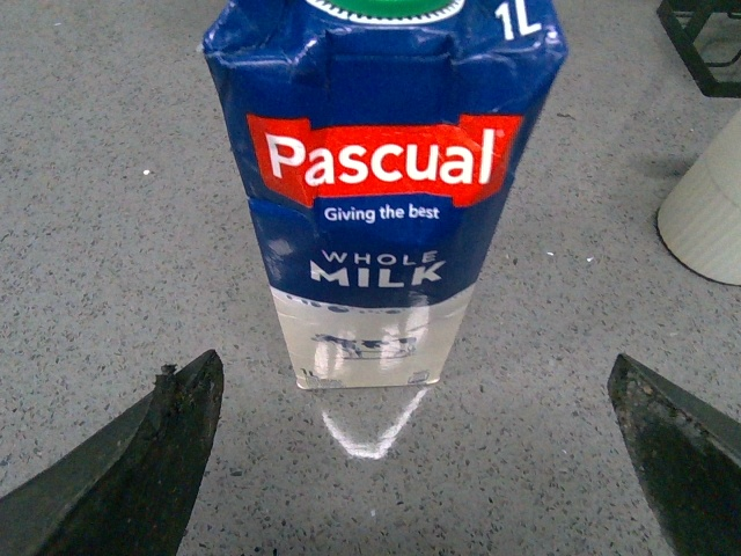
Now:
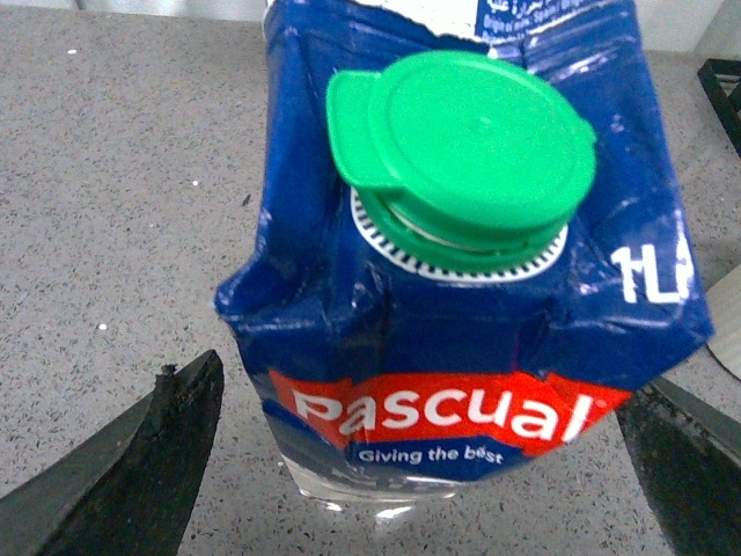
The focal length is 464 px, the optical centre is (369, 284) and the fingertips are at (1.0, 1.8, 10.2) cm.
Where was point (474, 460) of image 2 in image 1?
[417, 219]
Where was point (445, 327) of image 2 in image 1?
[375, 72]
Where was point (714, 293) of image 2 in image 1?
[671, 199]
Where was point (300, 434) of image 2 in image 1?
[279, 216]
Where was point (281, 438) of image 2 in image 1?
[268, 240]
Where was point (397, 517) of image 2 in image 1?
[387, 402]
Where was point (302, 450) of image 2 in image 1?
[284, 244]
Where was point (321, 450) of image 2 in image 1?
[296, 227]
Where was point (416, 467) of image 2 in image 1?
[372, 227]
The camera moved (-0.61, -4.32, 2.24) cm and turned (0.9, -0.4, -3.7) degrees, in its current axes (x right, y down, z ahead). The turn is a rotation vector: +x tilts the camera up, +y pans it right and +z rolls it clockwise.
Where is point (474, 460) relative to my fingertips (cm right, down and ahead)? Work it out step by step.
Same point in image 1: (417, 219)
Lens distortion: small
Without the rotation = (417, 219) rotated by (-0.9, 0.4, 3.7) degrees = (424, 230)
Shift in y = 230 - 460 = -230 px
Pixels from centre = 230 - 284 = -54 px
Depth = (focal length * move down - pixels from centre * move ahead) / shift = (464 * (-4.32) - (-54) * 2.24) / (-230) = (-2004.48 - (-120.96)) / (-230) = -1883.52 / (-230) = 8.2 cm
Right of the camera = (x - centre x) * depth / focal length = (474 - 369) * 8.2 / 464 = 1.9 cm
Down from the camera = (y - centre y) * depth / focal length = (460 - 284) * 8.2 / 464 = 3.1 cm
Offset = (right, down, depth) - fingertips = (1.9, 3.1, 8.2) - (1.0, 1.8, 10.2) = (0.9, 1.3, -2.0) cm
If I closed now, would that point be between the fingertips? yes
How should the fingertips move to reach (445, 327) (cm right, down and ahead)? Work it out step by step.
Same point in image 1: (375, 72)
Lens distortion: small
Without the rotation = (375, 72) rotated by (-0.9, 0.4, 3.7) degrees = (392, 82)
Shift in y = 82 - 327 = -245 px
Pixels from centre = 82 - 284 = -202 px
Depth = (focal length * move down - pixels from centre * move ahead) / shift = (464 * (-4.32) - (-202) * 2.24) / (-245) = (-2004.48 - (-452.48)) / (-245) = -1552 / (-245) = 6.3 cm
Right of the camera = (x - centre x) * depth / focal length = (445 - 369) * 6.3 / 464 = 1.0 cm
Down from the camera = (y - centre y) * depth / focal length = (327 - 284) * 6.3 / 464 = 0.6 cm
Offset = (right, down, depth) - fingertips = (1.0, 0.6, 6.3) - (1.0, 1.8, 10.2) = (0.0, -1.2, -3.9) cm
If I closed now, would that point be between the fingertips? no
